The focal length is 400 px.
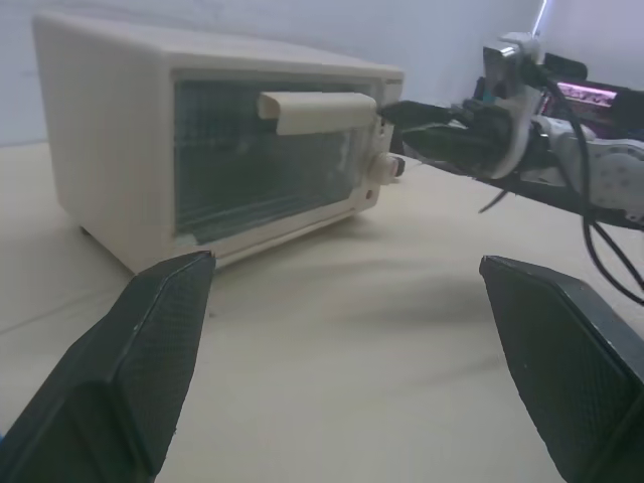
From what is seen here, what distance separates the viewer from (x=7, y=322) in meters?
0.264

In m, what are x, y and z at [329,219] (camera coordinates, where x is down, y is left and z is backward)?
(-0.024, -0.008, -0.414)

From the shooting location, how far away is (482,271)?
10.2 cm

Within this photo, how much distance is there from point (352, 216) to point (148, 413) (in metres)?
0.435

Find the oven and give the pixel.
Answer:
(200, 132)

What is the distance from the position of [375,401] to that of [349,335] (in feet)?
0.199

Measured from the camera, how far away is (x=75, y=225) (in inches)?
14.69

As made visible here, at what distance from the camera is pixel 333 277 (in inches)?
14.52

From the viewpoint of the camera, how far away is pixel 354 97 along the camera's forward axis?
0.334 m

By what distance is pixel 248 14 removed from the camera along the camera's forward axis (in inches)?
27.47

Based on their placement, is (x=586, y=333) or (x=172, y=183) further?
(x=172, y=183)

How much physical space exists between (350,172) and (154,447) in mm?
360

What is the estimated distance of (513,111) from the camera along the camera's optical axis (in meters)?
0.310

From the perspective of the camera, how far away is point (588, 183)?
0.307 m

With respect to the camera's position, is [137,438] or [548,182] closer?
[137,438]

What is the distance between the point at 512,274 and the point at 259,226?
0.260 metres

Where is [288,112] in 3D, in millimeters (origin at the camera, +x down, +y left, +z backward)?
(-91, 23, -275)

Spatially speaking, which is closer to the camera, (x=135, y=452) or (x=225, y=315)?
(x=135, y=452)
